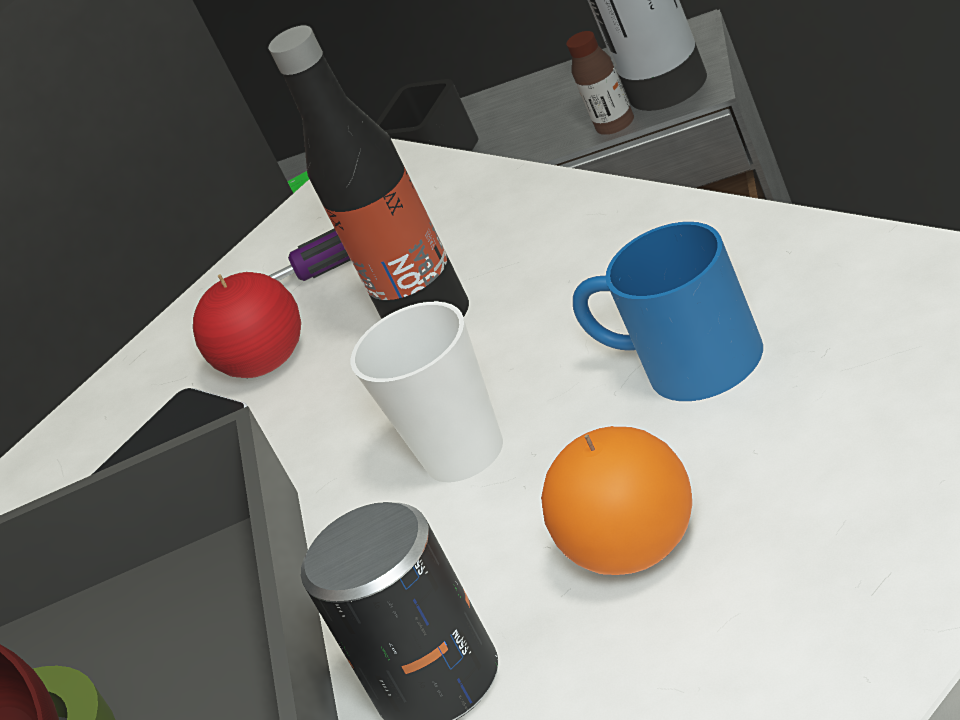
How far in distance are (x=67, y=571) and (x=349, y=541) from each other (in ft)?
1.025

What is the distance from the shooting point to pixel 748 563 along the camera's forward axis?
124.1 cm

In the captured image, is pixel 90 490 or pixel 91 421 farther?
pixel 91 421

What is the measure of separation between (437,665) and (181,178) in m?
0.792

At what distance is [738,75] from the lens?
2470 millimetres

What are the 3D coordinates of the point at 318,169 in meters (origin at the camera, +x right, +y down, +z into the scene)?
(-0.105, -0.124, 1.467)

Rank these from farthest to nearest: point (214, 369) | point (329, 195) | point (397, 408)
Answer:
point (214, 369)
point (329, 195)
point (397, 408)

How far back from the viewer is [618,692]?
1.201 meters

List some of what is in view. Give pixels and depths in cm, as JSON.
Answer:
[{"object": "bottle", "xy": [365, 186], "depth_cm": 146.5}, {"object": "screwdriver", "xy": [315, 257], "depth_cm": 164.5}]

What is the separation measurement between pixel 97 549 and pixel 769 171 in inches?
48.03

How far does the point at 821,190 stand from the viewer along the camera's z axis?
2.918 m

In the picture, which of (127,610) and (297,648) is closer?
(297,648)

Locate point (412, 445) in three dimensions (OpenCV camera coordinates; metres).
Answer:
(-0.042, 0.053, 1.389)

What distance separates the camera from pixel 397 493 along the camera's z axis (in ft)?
4.642

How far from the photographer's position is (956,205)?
2780 millimetres

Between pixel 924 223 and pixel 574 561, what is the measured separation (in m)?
1.624

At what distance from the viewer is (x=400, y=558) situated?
46.40 inches

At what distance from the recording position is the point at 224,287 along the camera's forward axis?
1555 mm
